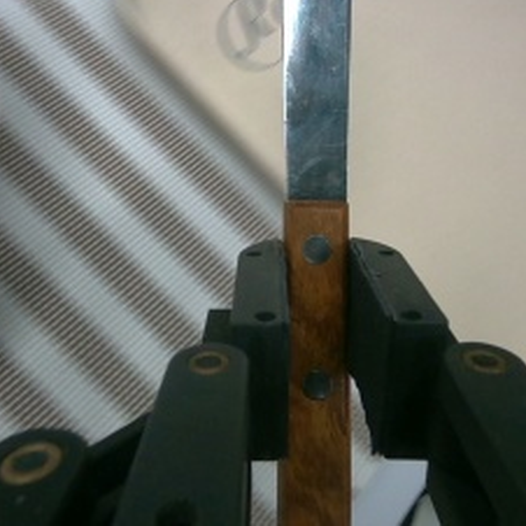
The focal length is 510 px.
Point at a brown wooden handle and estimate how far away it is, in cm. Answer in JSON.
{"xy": [317, 352], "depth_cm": 9.3}
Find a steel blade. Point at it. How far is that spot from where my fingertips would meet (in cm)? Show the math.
Where the fingertips would meet: at (317, 280), depth ≈ 11.4 cm
Steel blade: at (317, 82), depth ≈ 9.3 cm
Ahead = object depth - fingertip depth = 9.3 - 11.4 = -2.1 cm
Right of the fingertips ≈ -0.2 cm
Down from the fingertips ≈ -3.8 cm
Straight-line distance = sqrt(ahead^2 + right^2 + down^2) = sqrt((-2.1)^2 + (-0.2)^2 + (-3.8)^2) = 4.3 cm
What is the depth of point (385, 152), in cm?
20.8
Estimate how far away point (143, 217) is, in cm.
17.0
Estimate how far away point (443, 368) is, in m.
0.07
